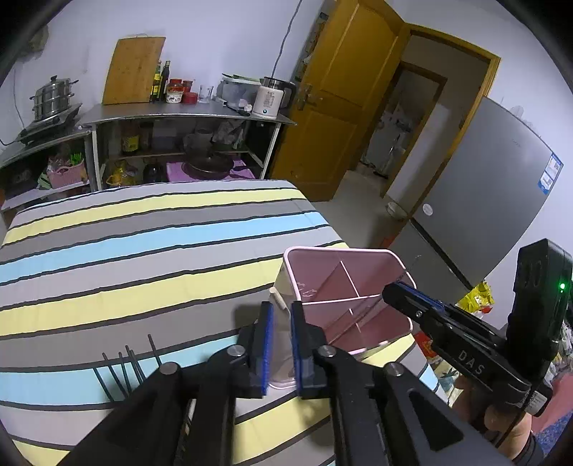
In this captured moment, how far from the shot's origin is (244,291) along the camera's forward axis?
0.31m

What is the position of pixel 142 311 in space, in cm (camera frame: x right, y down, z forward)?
(-17.9, 7.8, 23.0)

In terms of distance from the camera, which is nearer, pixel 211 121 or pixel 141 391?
pixel 141 391

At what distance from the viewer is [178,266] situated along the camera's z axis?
296mm

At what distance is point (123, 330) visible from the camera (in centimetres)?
20.3

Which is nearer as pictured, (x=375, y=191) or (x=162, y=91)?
(x=162, y=91)

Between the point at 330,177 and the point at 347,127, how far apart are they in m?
0.50

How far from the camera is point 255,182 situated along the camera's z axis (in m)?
0.53

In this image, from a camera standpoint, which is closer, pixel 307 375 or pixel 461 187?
pixel 307 375

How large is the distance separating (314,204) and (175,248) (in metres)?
1.77

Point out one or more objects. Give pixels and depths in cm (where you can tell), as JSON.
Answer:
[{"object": "striped cloth", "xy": [143, 251], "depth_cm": 29.0}, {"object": "pink utensil holder", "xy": [343, 301], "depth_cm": 19.3}, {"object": "grey fridge", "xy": [494, 190]}, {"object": "wooden door", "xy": [333, 108], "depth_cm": 128.2}]

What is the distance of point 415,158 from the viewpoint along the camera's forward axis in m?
2.26

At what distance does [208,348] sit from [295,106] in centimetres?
136.9

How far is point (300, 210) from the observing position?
0.50 metres

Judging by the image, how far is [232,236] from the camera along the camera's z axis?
377 millimetres

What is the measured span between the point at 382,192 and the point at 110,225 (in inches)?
122.74

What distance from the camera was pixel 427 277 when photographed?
927mm

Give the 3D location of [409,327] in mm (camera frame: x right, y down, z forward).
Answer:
(141, 87, 207)
